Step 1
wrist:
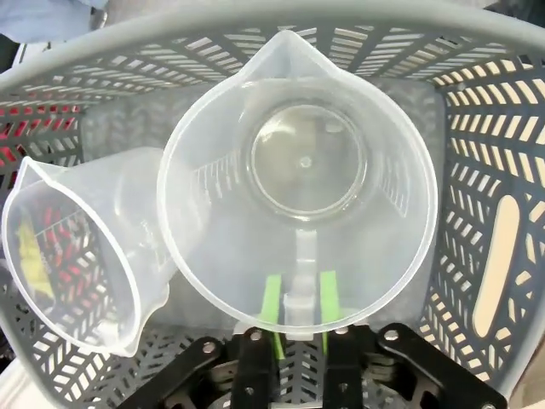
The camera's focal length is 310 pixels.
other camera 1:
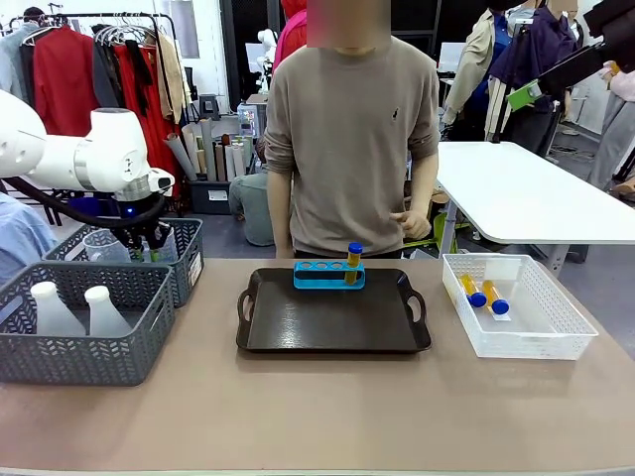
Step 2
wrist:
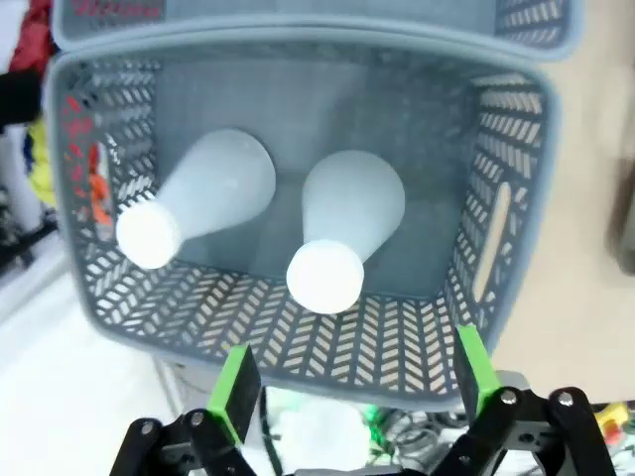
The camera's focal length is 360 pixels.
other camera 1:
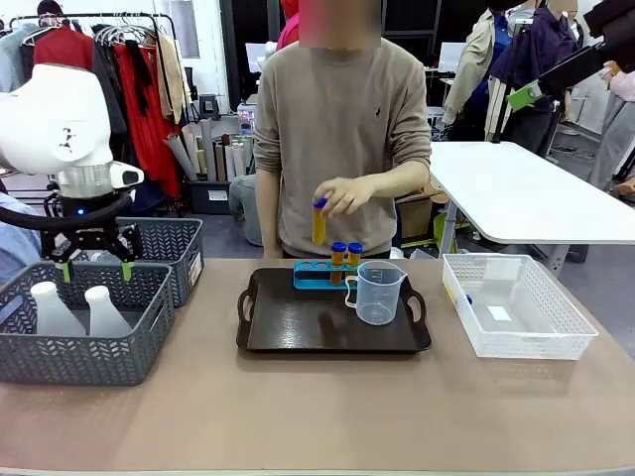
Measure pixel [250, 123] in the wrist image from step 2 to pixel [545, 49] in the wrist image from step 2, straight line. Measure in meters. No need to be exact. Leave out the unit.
0.23
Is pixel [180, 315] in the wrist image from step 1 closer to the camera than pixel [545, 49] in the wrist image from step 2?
No
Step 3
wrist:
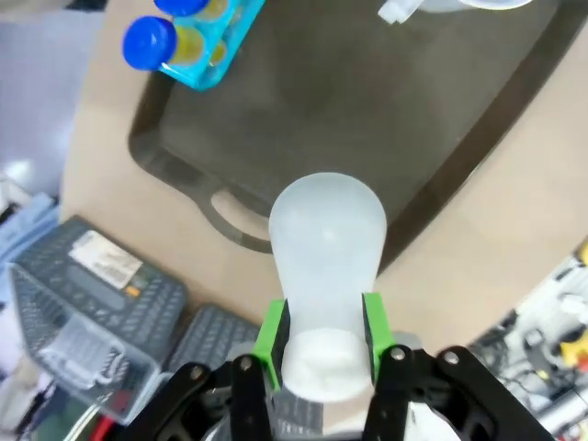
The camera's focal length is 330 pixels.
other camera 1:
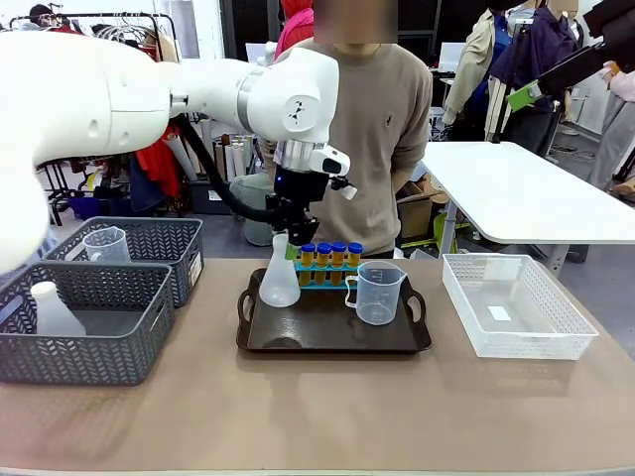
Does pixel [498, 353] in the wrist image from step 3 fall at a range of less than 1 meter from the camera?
Yes
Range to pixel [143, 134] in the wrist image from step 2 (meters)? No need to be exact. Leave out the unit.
0.29
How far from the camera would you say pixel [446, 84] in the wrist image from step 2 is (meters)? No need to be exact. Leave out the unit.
0.25
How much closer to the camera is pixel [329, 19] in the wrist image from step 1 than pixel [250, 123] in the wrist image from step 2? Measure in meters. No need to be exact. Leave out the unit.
0.21
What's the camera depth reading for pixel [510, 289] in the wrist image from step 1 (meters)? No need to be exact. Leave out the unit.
0.12
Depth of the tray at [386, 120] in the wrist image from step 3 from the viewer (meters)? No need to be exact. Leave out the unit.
0.28
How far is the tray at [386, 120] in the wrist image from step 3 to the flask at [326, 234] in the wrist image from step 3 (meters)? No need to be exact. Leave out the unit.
0.15
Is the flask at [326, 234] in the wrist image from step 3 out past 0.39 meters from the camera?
No
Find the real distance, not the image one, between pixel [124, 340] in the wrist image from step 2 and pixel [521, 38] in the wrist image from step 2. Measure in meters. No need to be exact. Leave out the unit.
0.36
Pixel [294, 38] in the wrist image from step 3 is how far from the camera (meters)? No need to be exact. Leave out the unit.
0.25
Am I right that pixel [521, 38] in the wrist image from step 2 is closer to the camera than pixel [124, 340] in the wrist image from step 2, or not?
Yes
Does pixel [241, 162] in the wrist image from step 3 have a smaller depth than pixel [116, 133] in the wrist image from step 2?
No
